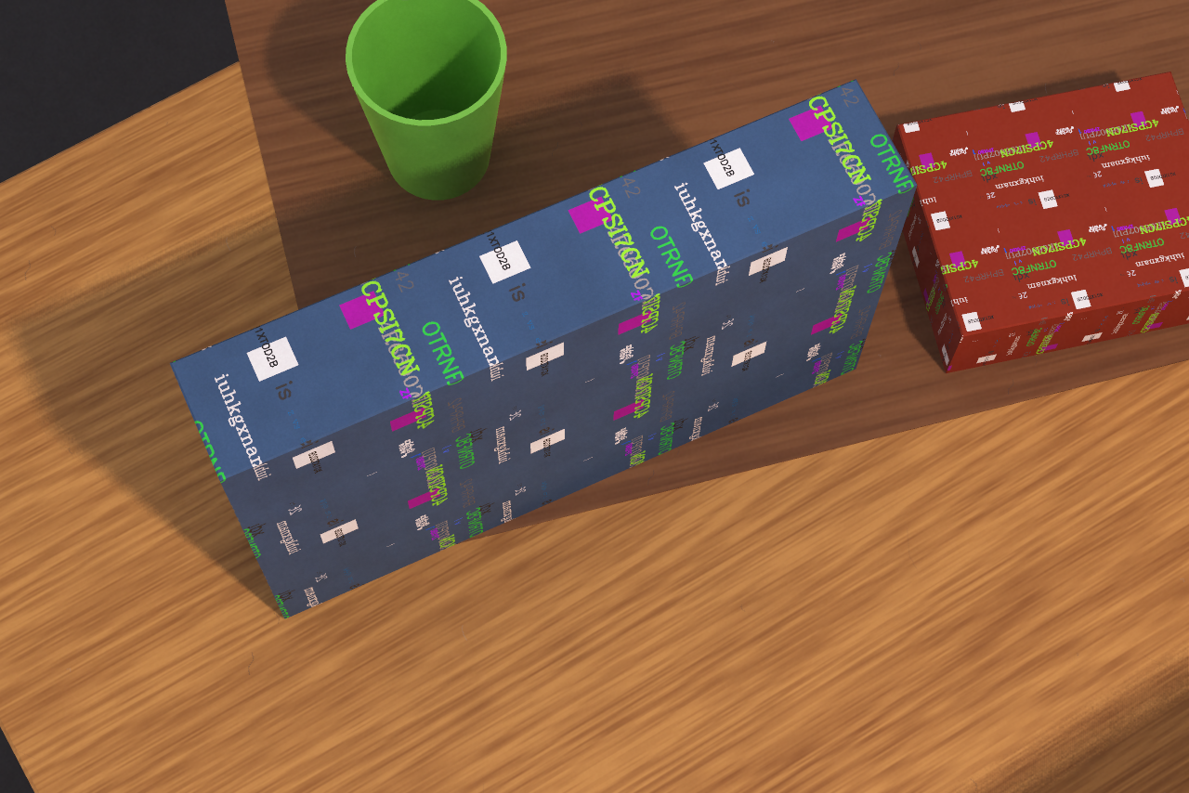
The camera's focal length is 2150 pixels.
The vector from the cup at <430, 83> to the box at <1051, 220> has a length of 320 mm.
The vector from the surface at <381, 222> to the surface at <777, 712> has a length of 321 mm.
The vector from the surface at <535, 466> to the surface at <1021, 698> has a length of 256 mm.
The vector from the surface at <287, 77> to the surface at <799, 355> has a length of 321 mm.
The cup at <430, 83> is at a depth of 1104 mm.
